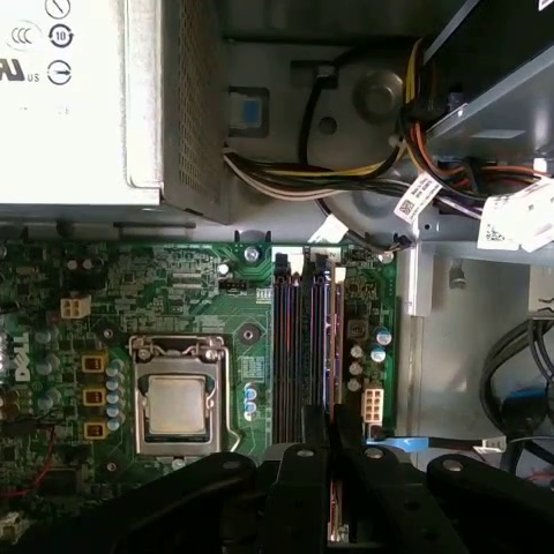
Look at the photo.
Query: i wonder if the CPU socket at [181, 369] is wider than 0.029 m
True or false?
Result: True.
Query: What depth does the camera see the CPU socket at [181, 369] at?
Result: About 9.6 in.
